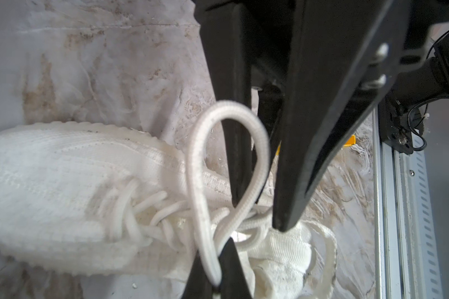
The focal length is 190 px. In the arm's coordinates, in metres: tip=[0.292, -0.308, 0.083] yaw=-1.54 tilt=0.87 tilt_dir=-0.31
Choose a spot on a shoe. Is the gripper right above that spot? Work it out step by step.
Shoe: pixel (70, 195)
Spot straight below the gripper: (186, 233)
Gap right in the picture ≈ -0.071 m
Gap up in the picture ≈ 0.023 m
Picture right, in the arm's axes = (cos(yaw), sin(yaw)) = (cos(-1.54), sin(-1.54)) = (0.031, -1.000)
Picture up, in the arm's axes = (-sin(yaw), cos(yaw)) = (1.000, 0.031)
Move = gap right · picture right + gap up · picture up = -0.071 · (0.031, -1.000) + 0.023 · (1.000, 0.031) = (0.021, 0.072) m
Goal = tip + move = (0.292, -0.308) + (0.021, 0.072) = (0.313, -0.236) m
Distance to move = √(0.021² + 0.072²) = 0.075 m
Lined up (within 0.02 m)? 0.075 ≥ 0.02, so no
